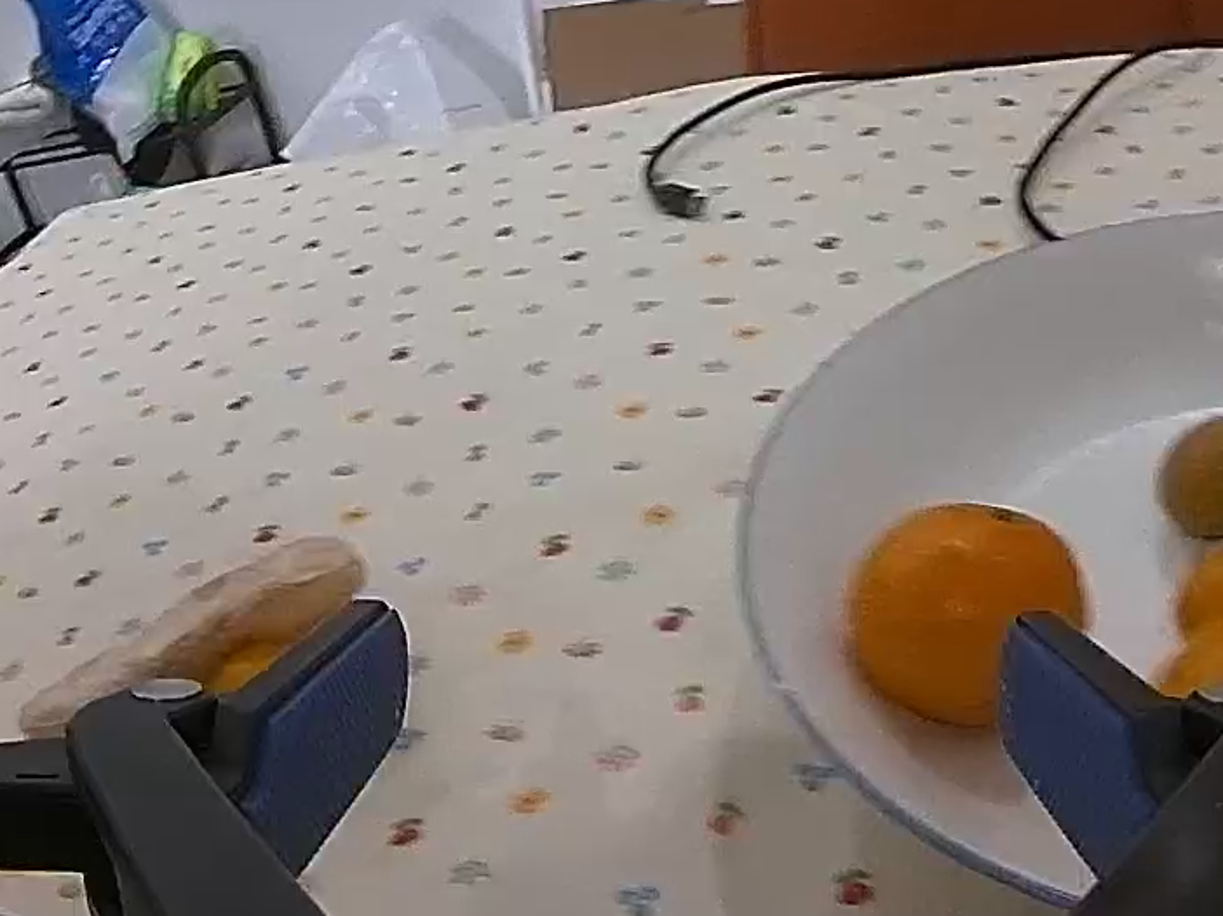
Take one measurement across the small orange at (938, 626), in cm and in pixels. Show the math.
Actual size ≈ 4.0 cm
Edge pixels: (882, 690), (1035, 519)
Apparent size = √((1035 - 882)² + (690 - 519)²) = 229 px
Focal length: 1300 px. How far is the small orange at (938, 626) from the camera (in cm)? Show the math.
Depth = focal length × actual size / apparent size = 1300 × 4.0 / 229 = 22.7 cm
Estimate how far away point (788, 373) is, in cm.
35.2
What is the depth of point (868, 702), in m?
0.213
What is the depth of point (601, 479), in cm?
32.4
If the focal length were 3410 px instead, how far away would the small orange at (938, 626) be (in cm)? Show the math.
Depth = focal length × actual size / apparent size = 3410 × 4.0 / 229 = 59.6 cm
